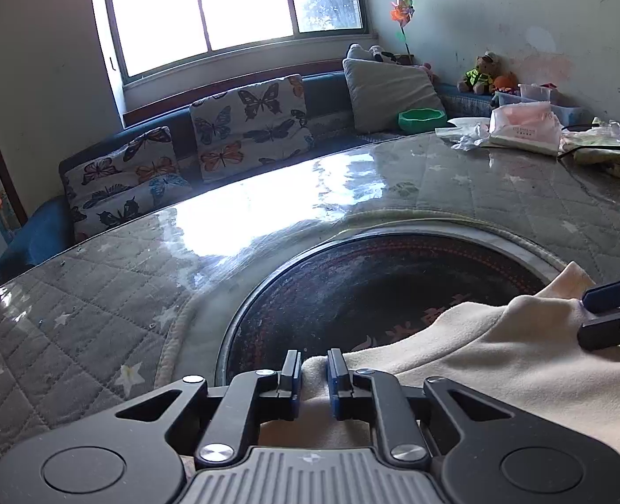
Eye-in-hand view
the point at 443,386 depth (from camera)	0.09 meters
shallower of the point at 370,87 and the point at 324,4	the point at 370,87
the point at 339,3 to the point at 324,4 straight line	0.15 meters
depth order the point at 434,117 vs the point at 339,3 - farther	the point at 339,3
